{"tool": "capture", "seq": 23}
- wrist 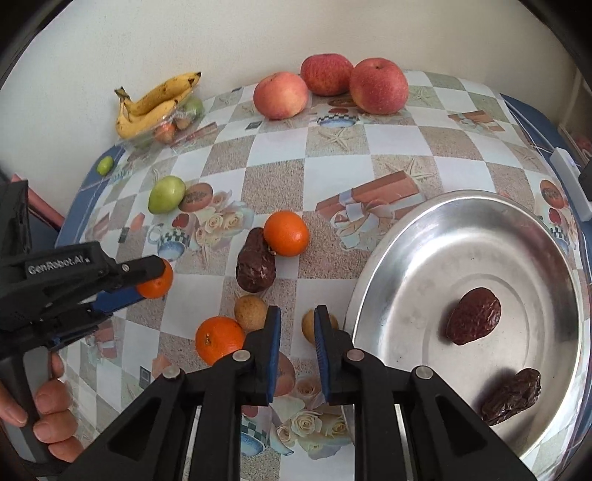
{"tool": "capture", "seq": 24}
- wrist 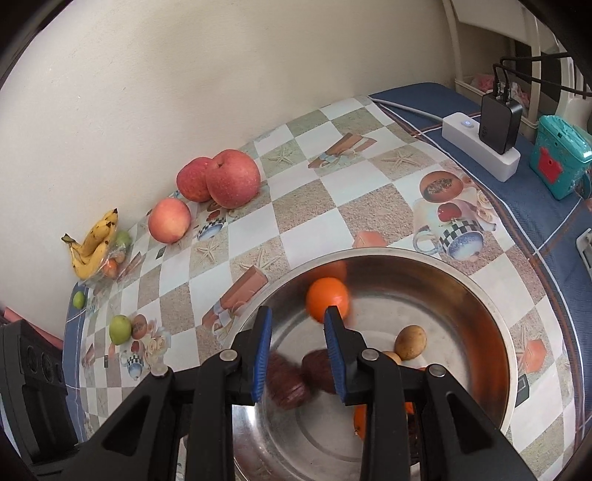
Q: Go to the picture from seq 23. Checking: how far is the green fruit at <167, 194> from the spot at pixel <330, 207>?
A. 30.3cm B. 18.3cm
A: B
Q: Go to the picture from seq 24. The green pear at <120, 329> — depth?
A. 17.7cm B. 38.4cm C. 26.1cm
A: C
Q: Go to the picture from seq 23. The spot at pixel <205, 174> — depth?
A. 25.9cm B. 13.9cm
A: A
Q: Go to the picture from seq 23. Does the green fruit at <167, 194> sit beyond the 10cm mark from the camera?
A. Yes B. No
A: A
